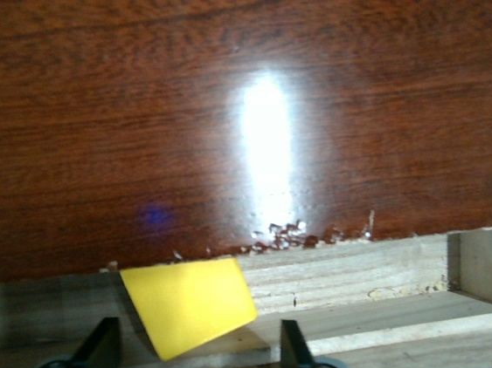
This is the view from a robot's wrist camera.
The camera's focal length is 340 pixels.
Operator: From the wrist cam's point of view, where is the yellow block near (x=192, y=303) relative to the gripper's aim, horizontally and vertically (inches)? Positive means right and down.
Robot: [-0.2, -0.6]
